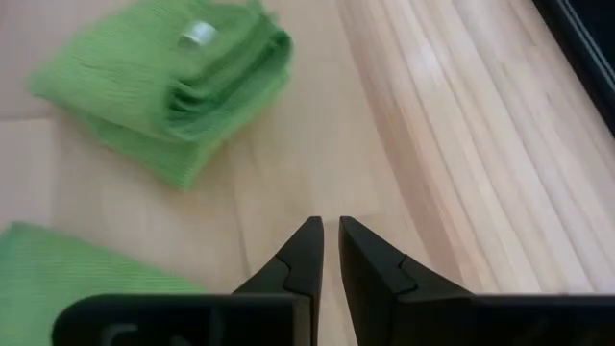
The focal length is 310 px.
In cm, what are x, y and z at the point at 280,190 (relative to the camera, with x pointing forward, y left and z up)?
(19.2, 1.5, -0.9)

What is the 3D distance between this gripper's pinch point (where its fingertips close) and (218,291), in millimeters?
86

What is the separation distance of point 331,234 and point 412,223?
60 mm

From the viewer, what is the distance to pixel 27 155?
16.0 cm

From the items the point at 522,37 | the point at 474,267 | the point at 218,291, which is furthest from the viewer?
the point at 522,37

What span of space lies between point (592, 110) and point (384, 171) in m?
0.276

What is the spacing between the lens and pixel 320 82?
0.234 m

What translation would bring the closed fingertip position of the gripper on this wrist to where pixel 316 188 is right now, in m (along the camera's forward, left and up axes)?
(0.090, 0.003, 0.010)

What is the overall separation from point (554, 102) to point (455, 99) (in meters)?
0.129

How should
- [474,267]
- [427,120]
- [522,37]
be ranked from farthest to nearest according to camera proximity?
[522,37] > [427,120] > [474,267]

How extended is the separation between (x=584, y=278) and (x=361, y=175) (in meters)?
0.191

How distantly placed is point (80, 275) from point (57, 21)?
15.9 cm

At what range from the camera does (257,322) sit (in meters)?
0.036

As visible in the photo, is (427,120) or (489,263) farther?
(427,120)

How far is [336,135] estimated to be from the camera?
22.0 cm

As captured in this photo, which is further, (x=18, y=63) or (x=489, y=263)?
(x=489, y=263)

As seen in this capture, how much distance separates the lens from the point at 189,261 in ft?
0.532

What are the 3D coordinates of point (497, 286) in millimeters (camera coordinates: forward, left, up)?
(209, -130, -75)

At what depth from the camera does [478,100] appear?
0.911 feet

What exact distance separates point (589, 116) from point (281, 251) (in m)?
0.393

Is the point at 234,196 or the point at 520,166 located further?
the point at 520,166

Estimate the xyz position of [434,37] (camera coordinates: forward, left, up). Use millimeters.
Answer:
(294, -123, 130)

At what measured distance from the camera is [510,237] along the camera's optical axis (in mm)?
229

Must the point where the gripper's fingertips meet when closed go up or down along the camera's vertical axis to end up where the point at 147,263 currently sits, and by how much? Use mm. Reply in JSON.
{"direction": "down", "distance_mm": 26}

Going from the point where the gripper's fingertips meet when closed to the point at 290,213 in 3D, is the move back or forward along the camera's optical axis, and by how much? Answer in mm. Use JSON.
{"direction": "forward", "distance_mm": 79}

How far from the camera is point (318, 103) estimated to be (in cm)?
22.6

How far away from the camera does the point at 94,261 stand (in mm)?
143
